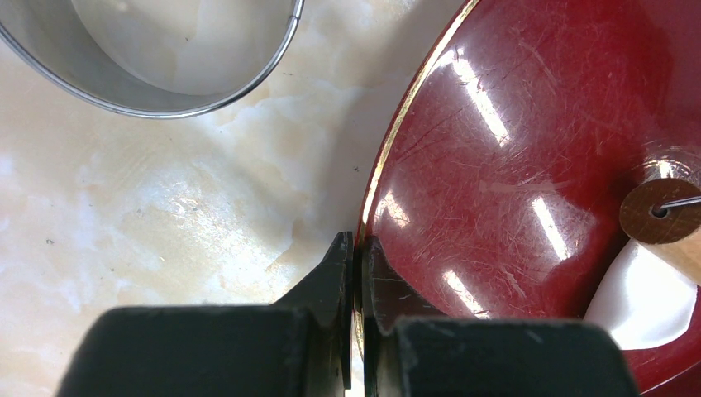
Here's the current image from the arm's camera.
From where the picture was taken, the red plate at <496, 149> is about 0.145 m away.
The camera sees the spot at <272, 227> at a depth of 0.145 m.
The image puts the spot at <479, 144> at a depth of 0.143 m.
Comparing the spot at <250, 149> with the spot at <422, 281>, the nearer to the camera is the spot at <250, 149>.
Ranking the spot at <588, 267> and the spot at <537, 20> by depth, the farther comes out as the spot at <588, 267>.
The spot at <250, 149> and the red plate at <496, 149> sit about 0.097 m from each other.
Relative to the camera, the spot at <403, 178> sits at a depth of 0.141 m.
